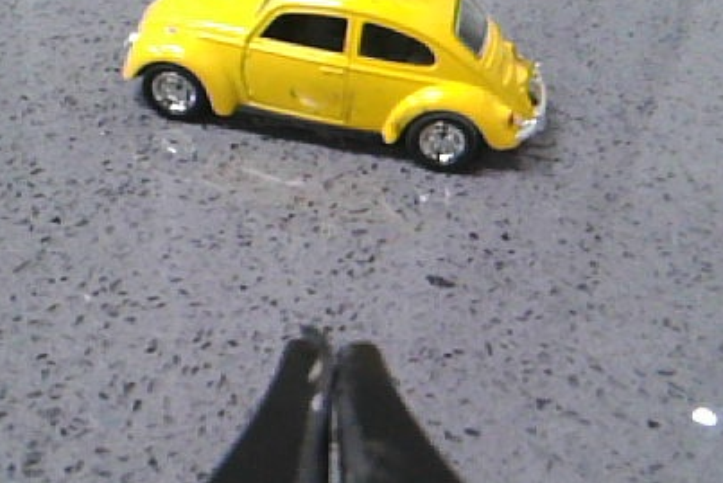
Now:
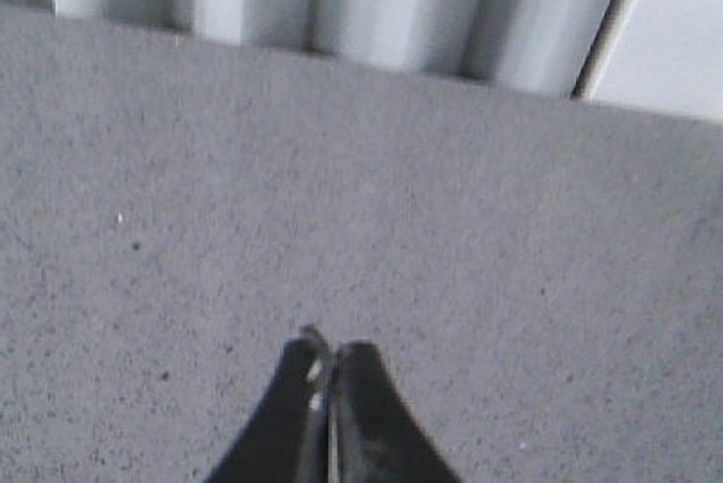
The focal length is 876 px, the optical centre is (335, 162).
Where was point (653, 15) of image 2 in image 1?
out of view
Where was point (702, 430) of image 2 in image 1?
out of view
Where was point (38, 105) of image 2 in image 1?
out of view
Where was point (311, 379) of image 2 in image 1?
on the gripper
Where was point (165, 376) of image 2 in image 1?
out of view
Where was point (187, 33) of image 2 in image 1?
out of view
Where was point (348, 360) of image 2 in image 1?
on the gripper
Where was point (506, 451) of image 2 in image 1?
out of view
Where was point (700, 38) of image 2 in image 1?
out of view
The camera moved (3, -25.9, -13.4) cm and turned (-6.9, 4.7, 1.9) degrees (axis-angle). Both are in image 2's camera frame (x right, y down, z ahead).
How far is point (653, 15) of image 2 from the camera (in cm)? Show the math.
Match in image 1: out of view, so can't triangulate
Depth by eye: about 63.5 cm
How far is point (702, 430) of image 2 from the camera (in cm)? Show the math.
Match in image 1: out of view, so can't triangulate
Depth by eye: about 48.9 cm
